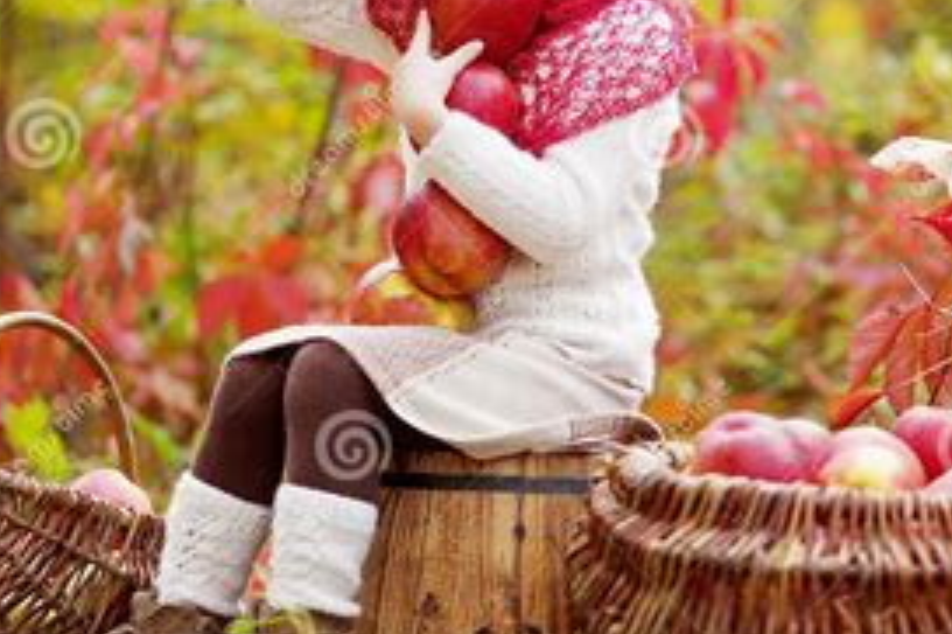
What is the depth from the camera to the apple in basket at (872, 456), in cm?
294.9
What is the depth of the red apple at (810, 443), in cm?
302.9
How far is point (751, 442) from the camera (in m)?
3.000
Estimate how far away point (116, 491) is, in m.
3.670
